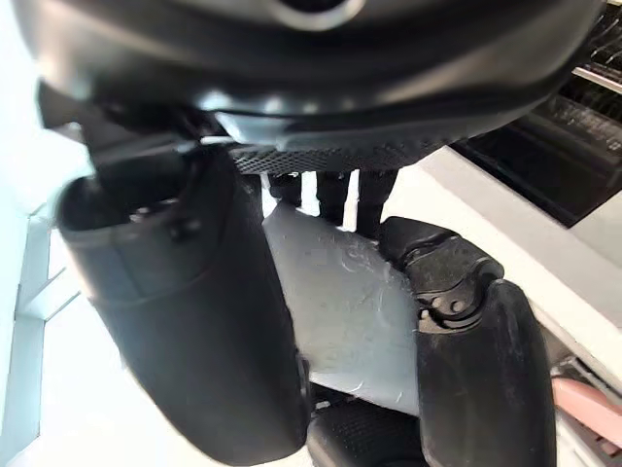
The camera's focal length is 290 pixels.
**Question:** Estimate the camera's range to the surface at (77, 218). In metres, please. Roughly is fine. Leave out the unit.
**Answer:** 0.05

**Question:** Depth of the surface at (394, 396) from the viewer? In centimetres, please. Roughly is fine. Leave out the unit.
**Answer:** 9

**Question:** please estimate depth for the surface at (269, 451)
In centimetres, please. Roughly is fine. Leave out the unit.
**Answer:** 7

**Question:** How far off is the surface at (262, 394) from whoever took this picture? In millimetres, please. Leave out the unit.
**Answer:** 64

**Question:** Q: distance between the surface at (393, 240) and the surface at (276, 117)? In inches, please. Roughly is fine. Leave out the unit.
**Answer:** 3

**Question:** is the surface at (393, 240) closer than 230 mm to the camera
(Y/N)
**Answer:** Y.

